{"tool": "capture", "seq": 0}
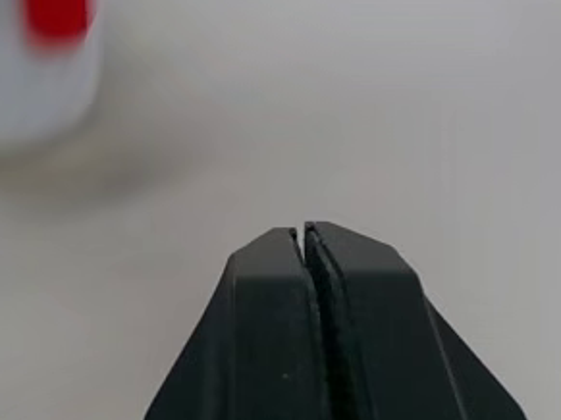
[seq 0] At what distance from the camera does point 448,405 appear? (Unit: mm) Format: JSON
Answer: {"result_mm": 63}
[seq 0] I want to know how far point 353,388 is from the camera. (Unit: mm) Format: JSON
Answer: {"result_mm": 63}
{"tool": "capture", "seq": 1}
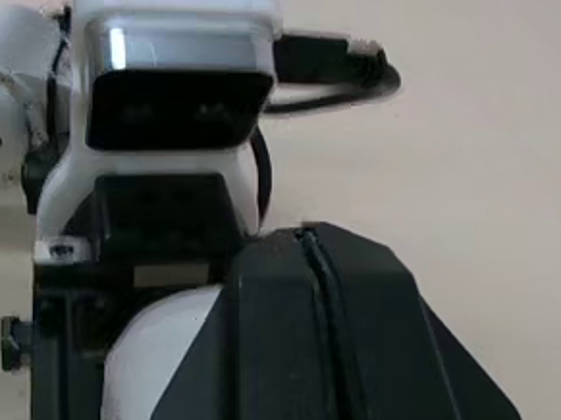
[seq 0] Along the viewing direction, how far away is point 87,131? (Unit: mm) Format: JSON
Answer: {"result_mm": 200}
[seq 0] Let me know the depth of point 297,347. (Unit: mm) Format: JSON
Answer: {"result_mm": 66}
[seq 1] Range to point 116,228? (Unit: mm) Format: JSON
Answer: {"result_mm": 180}
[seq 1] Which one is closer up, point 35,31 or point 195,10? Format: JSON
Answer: {"result": "point 195,10"}
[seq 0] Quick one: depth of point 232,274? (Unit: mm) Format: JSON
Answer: {"result_mm": 74}
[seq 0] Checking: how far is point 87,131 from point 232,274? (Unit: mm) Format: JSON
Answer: {"result_mm": 137}
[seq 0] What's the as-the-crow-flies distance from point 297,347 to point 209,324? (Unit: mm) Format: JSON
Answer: {"result_mm": 9}
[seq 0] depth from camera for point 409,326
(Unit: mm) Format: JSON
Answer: {"result_mm": 69}
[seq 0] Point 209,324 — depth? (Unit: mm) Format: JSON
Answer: {"result_mm": 70}
